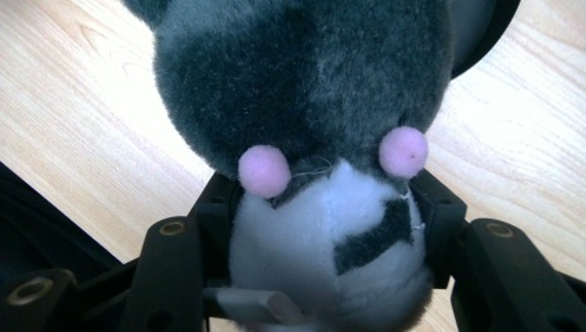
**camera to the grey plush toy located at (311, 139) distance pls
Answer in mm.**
About 70mm from the camera.

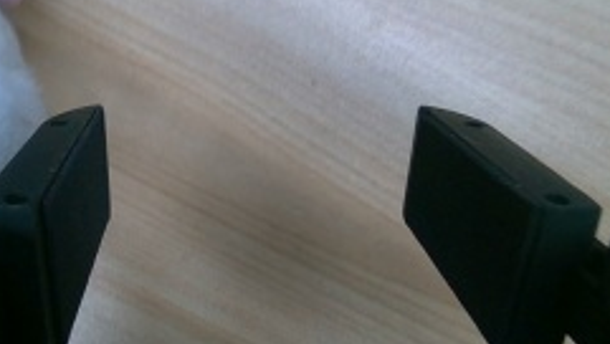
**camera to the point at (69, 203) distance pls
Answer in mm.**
About 75mm from the camera.

